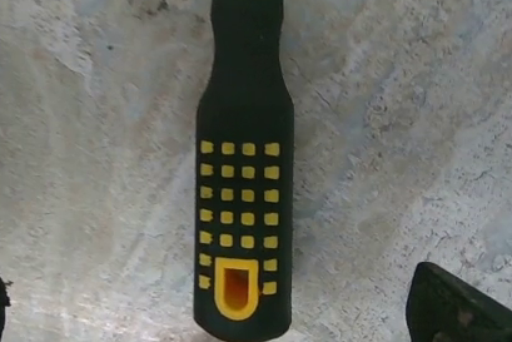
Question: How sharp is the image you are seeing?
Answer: It is a little soft and grainy, but the main shapes are still clear.

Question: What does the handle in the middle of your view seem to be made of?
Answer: It seems to be made of plastic or rubber.

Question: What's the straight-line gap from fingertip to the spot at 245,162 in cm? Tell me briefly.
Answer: It measures 3.3 centimeters.

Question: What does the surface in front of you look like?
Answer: Mottled, scuffed whitish-grey surface

